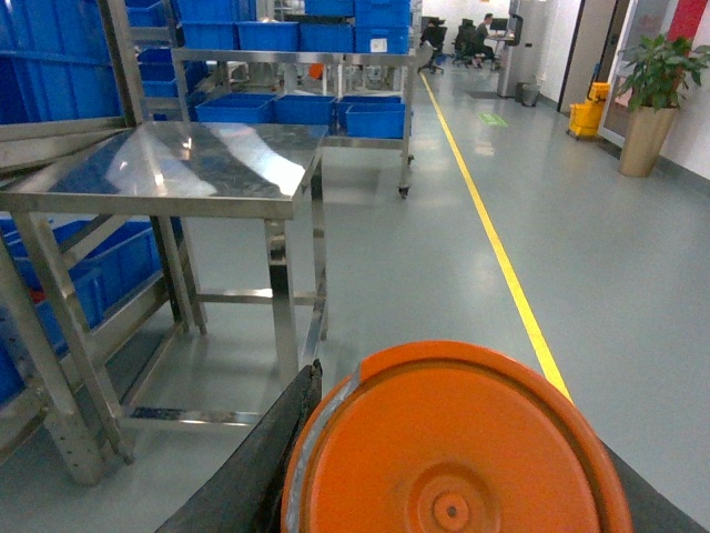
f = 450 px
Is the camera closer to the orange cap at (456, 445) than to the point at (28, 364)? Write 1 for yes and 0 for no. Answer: 1
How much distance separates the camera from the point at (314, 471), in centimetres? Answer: Around 6.4 centimetres.
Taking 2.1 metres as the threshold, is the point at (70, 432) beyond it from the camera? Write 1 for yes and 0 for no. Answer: 0
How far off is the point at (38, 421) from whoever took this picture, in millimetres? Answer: 1002 millimetres from the camera.
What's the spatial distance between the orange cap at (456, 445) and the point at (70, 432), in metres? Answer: Estimated: 1.255 metres.
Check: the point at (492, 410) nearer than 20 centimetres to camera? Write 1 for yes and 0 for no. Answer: 1
